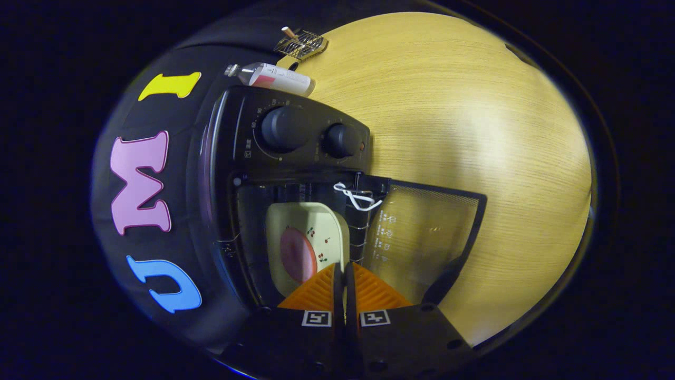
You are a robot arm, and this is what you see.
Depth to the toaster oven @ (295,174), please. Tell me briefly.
I'd estimate 13.3 centimetres.
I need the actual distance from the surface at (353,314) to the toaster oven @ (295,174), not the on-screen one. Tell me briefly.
Straight line: 11.9 centimetres.
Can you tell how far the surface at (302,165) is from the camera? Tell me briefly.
13.5 centimetres, roughly.
